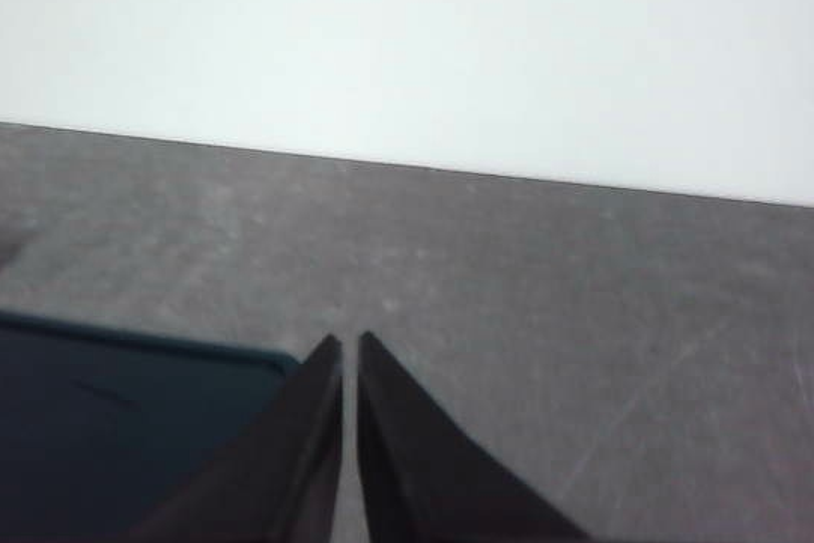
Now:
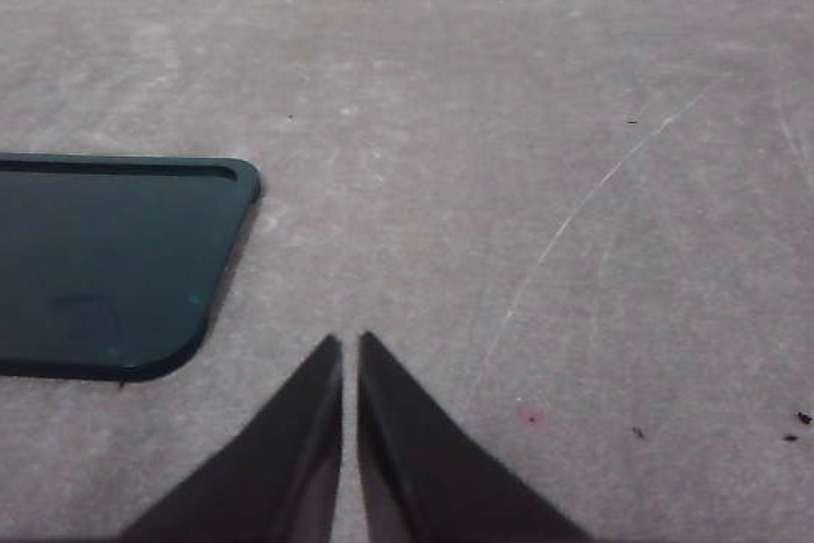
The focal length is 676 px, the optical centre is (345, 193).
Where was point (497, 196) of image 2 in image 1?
[522, 421]
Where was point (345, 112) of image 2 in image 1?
[387, 305]
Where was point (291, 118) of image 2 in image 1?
[337, 307]
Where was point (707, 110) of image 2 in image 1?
[726, 343]
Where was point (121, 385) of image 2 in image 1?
out of view
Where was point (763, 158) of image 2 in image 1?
[775, 406]
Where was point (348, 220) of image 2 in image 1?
hidden
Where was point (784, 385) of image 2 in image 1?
out of view
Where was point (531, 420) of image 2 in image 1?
out of view
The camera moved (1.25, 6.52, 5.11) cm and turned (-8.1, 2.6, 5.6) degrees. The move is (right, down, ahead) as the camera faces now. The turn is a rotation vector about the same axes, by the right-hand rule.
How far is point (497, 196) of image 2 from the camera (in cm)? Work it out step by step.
In image 1: (522, 421)
Lens distortion: small
Corrected for the turn = (522, 421) rotated by (8.1, -2.6, -5.6) degrees = (500, 301)
Shift in y = 301 - 196 = 105 px
Pixels from centre = 301 - 193 = 108 px
Depth = (focal length * move down - pixels from centre * move ahead) / shift = (676 * 6.52 - 108 * 5.11) / 105 = (4407.52 - 551.88) / 105 = 3855.64 / 105 = 36.7 cm
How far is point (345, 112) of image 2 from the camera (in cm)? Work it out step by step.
In image 1: (387, 305)
Lens distortion: small
Corrected for the turn = (387, 305) rotated by (8.1, -2.6, -5.6) degrees = (362, 205)
Shift in y = 205 - 112 = 93 px
Pixels from centre = 205 - 193 = 12 px
Depth = (focal length * move down - pixels from centre * move ahead) / shift = (676 * 6.52 - 12 * 5.11) / 93 = (4407.52 - 61.32) / 93 = 4346.2 / 93 = 46.7 cm
